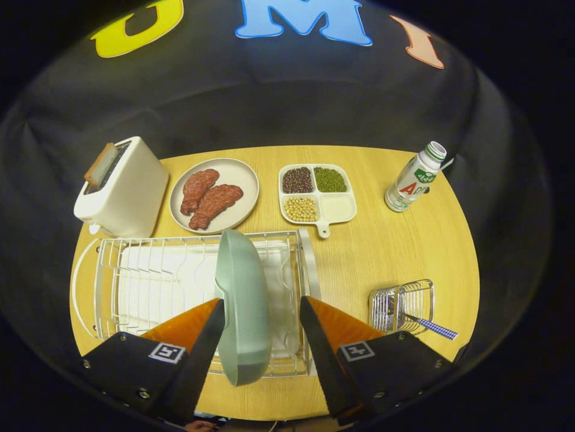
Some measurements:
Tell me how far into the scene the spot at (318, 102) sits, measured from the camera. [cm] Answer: 45.2 cm
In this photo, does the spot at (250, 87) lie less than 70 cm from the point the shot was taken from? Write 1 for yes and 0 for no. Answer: 1
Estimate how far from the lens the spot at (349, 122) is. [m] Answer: 0.514 m
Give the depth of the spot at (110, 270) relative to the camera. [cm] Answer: 29.0 cm
